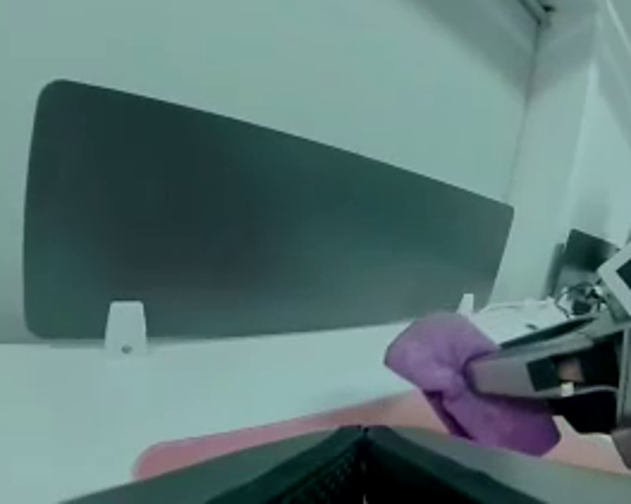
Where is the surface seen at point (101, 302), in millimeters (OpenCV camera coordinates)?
(-207, 48, 327)

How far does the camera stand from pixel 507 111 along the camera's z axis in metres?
1.03

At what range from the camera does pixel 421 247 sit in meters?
0.56

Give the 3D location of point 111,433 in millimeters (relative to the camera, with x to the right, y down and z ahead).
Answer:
(-157, 136, 241)

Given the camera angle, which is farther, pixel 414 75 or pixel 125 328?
pixel 414 75

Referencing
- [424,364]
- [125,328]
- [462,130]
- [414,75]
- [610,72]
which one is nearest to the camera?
[424,364]

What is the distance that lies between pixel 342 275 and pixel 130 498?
0.42 meters

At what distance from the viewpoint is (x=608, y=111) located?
3.673 ft

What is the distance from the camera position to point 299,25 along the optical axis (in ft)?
2.04

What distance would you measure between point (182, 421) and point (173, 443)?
31 millimetres

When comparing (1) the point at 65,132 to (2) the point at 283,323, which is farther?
(2) the point at 283,323

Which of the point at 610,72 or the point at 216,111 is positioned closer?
the point at 216,111

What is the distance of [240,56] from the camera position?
1.919 feet

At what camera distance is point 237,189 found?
1.214 feet

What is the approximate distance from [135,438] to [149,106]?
275 millimetres

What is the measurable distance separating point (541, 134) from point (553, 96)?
5.57 inches

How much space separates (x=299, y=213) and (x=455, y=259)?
0.34 metres

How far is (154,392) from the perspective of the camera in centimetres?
30.2

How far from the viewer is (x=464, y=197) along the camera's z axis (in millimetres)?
582

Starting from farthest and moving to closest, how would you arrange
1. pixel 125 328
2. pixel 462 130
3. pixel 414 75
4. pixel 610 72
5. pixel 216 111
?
1. pixel 610 72
2. pixel 462 130
3. pixel 414 75
4. pixel 216 111
5. pixel 125 328

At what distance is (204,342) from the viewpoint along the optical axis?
1.346 feet

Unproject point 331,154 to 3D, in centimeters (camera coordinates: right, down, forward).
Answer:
(1.7, -11.6, 41.6)
